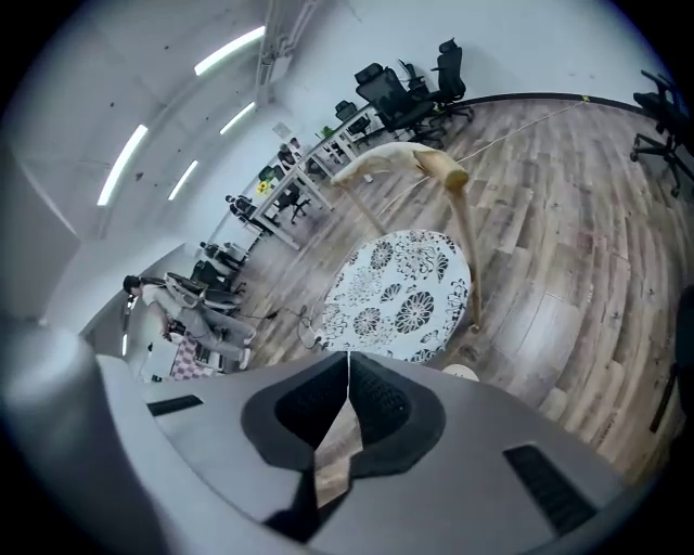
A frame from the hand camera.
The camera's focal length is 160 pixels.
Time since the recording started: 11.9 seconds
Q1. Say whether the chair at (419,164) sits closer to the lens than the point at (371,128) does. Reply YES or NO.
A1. YES

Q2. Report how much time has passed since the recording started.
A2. 11.9 seconds have passed since the recording started.

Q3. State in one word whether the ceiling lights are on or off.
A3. On

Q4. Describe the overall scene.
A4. A tilted wide-angle view shows an office-like room with white walls, desks and black office chairs. A chair with a curved wooden back and a white seat with a dark floral pattern stands in front of the gripper, and a person leans forward on the left.

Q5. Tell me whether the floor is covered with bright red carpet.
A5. No, it isn't.

